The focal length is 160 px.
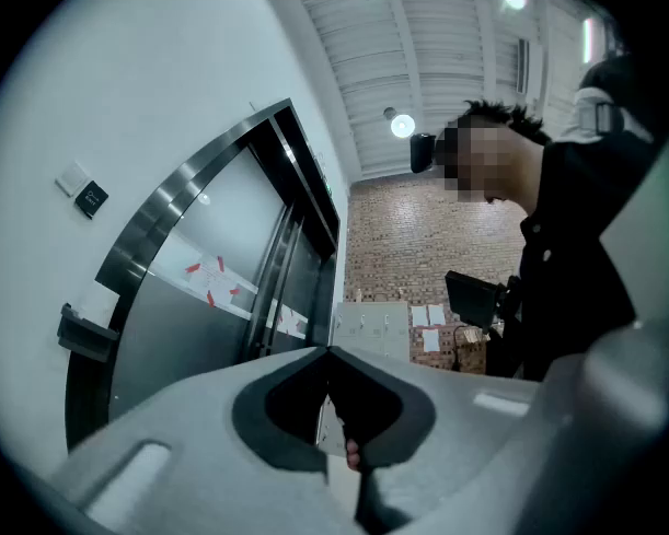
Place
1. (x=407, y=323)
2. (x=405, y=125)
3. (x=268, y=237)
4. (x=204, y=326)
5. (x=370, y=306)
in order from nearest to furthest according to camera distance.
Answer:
(x=204, y=326), (x=268, y=237), (x=407, y=323), (x=370, y=306), (x=405, y=125)

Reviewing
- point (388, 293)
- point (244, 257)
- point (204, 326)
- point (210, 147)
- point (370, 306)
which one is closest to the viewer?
point (210, 147)

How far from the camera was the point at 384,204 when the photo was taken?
386.5cm

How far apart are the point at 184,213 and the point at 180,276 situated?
1.094 ft

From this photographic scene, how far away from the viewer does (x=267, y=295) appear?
125.5 centimetres

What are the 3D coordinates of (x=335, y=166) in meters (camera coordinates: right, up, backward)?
(0.035, 2.463, -3.685)

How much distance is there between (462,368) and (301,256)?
2.50 meters

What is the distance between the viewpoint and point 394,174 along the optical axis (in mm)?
4608

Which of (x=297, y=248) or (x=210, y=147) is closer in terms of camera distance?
(x=210, y=147)

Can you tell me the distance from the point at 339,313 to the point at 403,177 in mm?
4448

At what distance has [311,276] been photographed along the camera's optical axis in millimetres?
2199

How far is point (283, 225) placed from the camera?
153.0cm

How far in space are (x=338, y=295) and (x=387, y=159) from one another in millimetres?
4449

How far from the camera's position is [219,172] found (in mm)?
870

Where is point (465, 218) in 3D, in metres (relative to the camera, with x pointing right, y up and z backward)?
(2.861, 1.085, -3.000)

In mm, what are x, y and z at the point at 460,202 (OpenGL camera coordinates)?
(3010, 1557, -3282)

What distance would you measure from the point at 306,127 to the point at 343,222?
6.470 feet

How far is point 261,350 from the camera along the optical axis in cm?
104.2

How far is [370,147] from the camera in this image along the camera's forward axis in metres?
4.09

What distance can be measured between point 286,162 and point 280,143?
189 mm

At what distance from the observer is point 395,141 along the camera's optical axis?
12.748 feet

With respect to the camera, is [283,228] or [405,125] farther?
[405,125]

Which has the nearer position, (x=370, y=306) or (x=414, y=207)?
(x=370, y=306)
